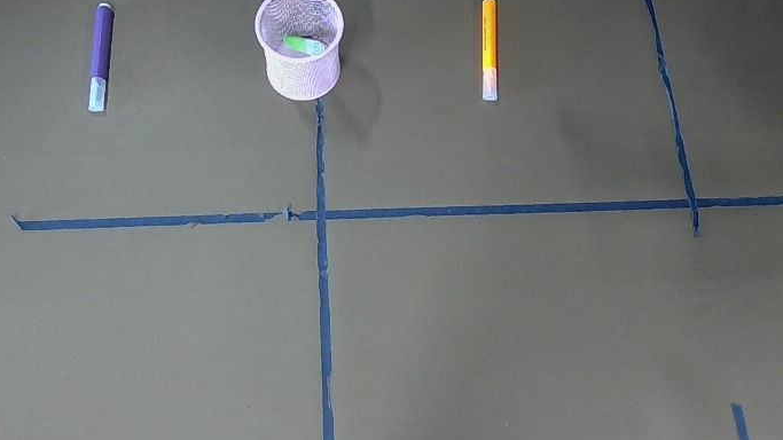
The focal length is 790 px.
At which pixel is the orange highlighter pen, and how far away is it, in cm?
(490, 6), 94.1 cm
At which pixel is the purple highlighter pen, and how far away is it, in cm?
(102, 49), 89.2 cm
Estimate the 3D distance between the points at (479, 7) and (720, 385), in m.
0.481
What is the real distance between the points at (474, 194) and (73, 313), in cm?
42.4
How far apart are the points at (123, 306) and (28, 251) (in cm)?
11.8
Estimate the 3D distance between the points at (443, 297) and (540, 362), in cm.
11.4
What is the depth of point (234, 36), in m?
0.918
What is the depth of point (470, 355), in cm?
78.2
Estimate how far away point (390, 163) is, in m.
0.862
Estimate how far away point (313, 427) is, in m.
0.749
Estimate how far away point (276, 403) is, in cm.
75.6
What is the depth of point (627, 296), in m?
0.812
